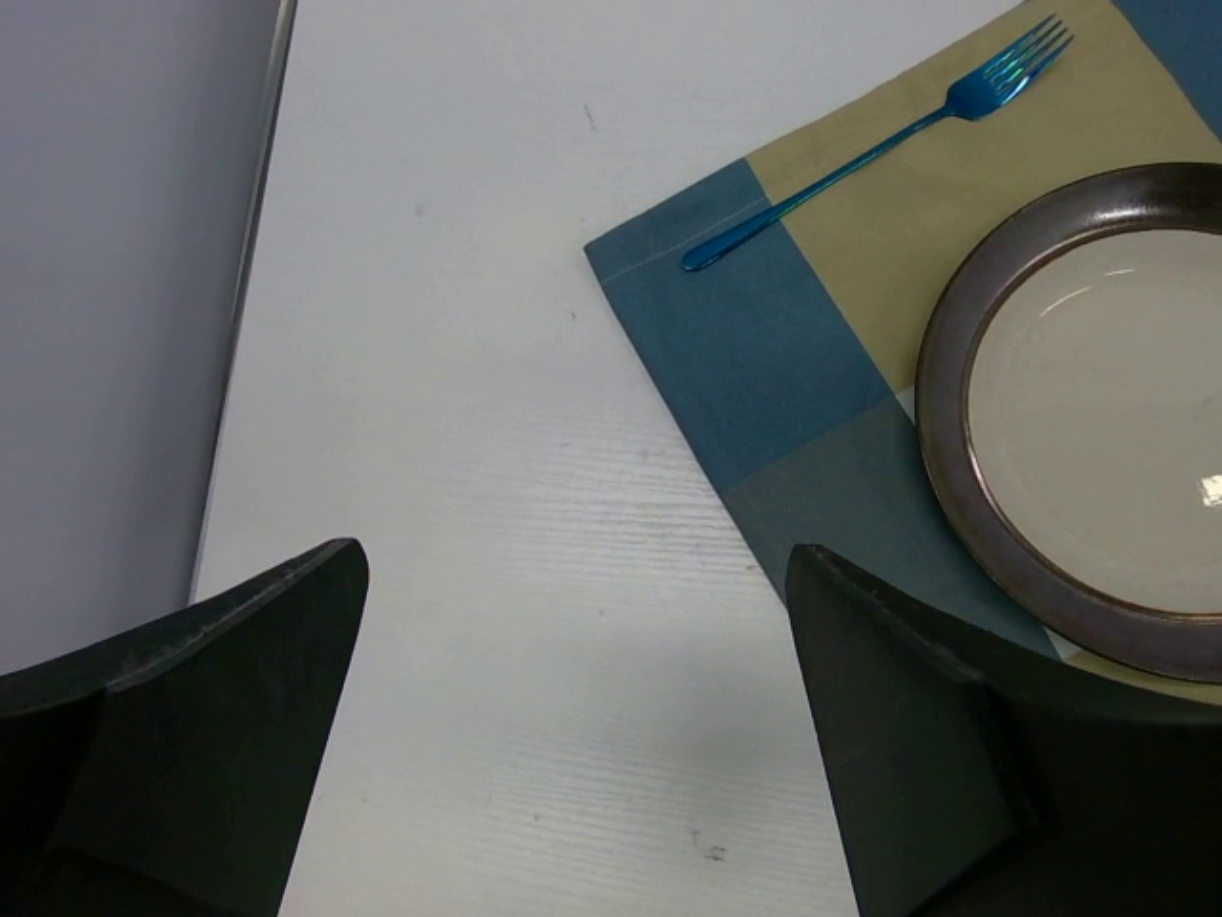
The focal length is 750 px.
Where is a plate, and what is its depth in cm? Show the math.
Location: (1072, 367)
Opposite edges: (1069, 186), (1069, 639)
Apparent span = 639 - 186 = 453 px
True span ≈ 20.0 cm
Depth = focal length · true span / apparent span = 750 · 20.0 / 453 = 33.1 cm
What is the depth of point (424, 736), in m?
0.37
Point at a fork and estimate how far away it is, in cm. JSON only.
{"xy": [990, 86], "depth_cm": 37.0}
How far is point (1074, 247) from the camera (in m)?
0.34
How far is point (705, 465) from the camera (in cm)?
36.4
